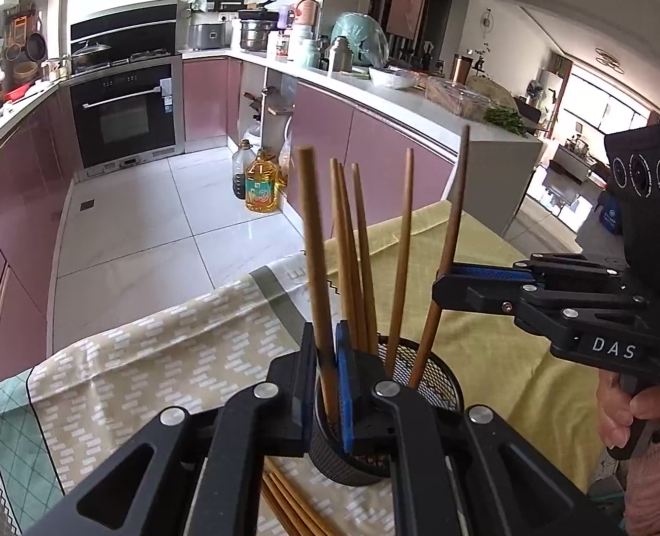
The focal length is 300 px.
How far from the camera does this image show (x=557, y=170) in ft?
11.342

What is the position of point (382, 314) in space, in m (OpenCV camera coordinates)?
(0.056, 0.049, 0.318)

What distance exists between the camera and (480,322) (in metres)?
0.327

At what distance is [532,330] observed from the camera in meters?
0.109

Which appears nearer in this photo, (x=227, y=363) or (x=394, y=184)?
(x=227, y=363)

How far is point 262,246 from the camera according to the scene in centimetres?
144.4

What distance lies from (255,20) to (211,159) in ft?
3.446

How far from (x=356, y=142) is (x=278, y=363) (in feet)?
3.110

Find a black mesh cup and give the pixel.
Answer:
(441, 390)

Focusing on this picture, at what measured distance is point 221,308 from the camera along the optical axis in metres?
0.276

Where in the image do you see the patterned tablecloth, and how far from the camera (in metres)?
(149,368), 0.222 metres

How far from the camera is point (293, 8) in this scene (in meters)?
1.241

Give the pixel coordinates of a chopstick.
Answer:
[315, 249]

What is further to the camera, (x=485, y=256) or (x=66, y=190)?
(x=66, y=190)

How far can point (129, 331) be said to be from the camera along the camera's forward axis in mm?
231

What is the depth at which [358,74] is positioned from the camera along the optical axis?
1.057 m

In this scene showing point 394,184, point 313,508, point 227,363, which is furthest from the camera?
point 394,184

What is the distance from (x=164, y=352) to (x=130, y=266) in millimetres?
1246

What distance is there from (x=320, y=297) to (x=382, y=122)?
826 mm

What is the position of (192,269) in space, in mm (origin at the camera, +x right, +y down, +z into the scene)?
(-612, 10, 1259)
